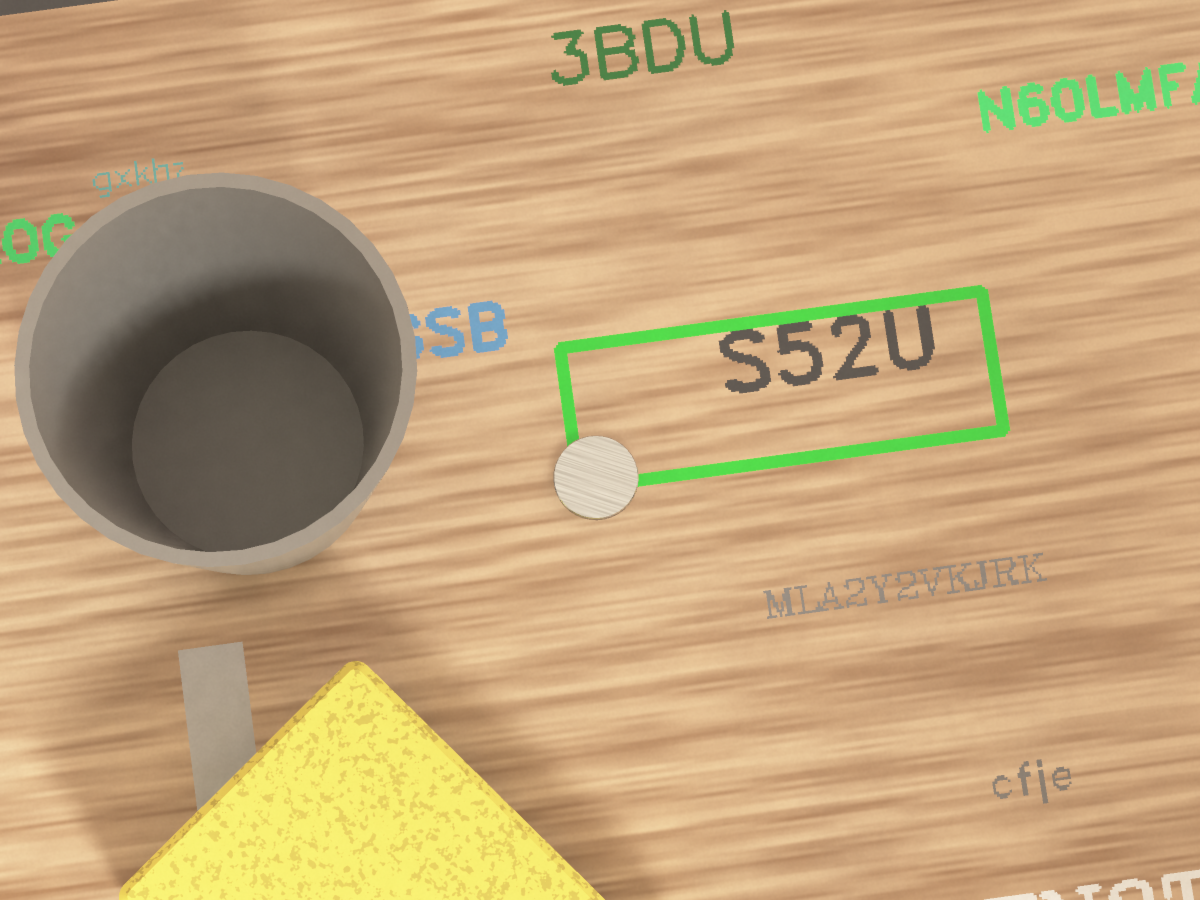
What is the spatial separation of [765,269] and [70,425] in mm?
163

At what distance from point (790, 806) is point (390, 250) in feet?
0.50

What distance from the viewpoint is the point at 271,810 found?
924 millimetres

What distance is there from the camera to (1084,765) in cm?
96.3

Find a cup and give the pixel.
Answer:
(216, 372)

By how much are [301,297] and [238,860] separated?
121 mm

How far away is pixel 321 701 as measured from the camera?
92.8cm

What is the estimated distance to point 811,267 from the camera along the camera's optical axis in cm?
98.5

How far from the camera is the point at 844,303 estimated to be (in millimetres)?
983

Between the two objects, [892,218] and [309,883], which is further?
[892,218]

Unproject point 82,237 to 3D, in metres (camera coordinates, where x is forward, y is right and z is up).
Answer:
(0.900, -0.105, 0.043)

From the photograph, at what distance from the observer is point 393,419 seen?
89.4cm

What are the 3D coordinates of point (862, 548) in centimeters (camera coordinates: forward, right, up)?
(97.3, 5.7, -2.2)

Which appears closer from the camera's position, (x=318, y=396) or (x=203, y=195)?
(x=203, y=195)

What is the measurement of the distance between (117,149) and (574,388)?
11.5cm

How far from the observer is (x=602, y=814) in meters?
0.96

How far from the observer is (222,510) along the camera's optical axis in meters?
0.97
